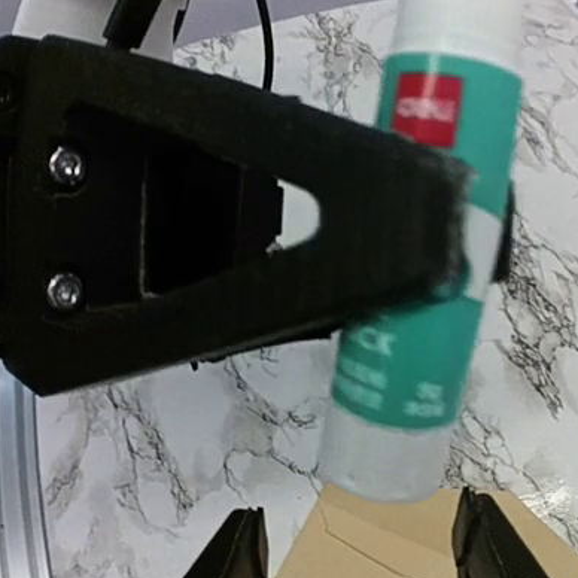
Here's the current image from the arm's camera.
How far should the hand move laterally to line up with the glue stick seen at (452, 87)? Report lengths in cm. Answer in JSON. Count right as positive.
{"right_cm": 1.2}

